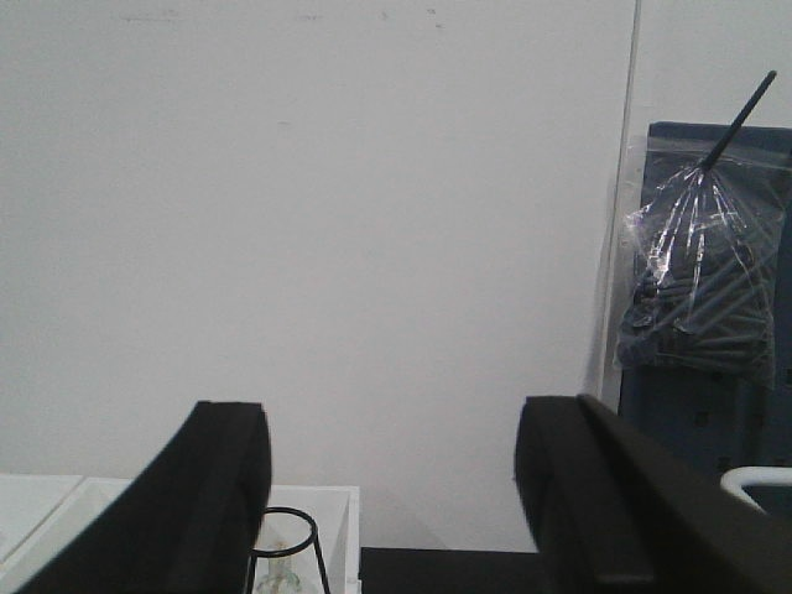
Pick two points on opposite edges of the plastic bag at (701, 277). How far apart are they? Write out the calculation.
True size: about 22.6 cm
Edges: (693, 368), (711, 168)
Size in pixels = sqrt((711 - 693)^2 + (368 - 168)^2) = 201 px
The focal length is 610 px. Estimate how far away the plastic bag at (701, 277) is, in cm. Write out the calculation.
Distance = focal length * true size / size in pixels = 610 * 22.6 / 201 = 68.6 cm
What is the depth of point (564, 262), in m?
0.754
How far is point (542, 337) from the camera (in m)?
0.765
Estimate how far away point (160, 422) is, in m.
0.767
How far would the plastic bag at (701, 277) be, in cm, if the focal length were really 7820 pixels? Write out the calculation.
Distance = focal length * true size / size in pixels = 7820 * 22.6 / 201 = 879.3 cm
